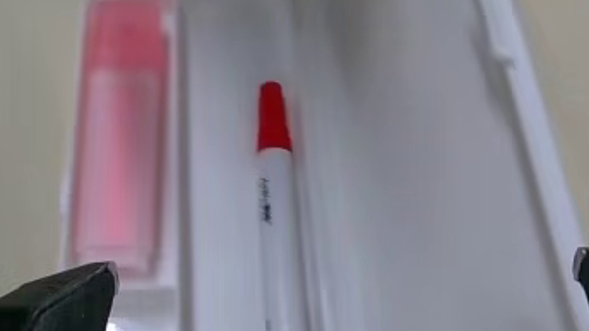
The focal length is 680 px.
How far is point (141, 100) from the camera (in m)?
0.259
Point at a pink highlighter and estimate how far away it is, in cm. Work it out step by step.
Location: (118, 156)
Opposite edges: (77, 128), (167, 134)
Apparent span = √((167 - 77)² + (134 - 128)²) = 90 px
True span ≈ 3.4 cm
Depth = focal length × true span / apparent span = 680 × 3.4 / 90 = 25.7 cm
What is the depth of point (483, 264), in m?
0.170
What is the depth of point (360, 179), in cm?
23.0
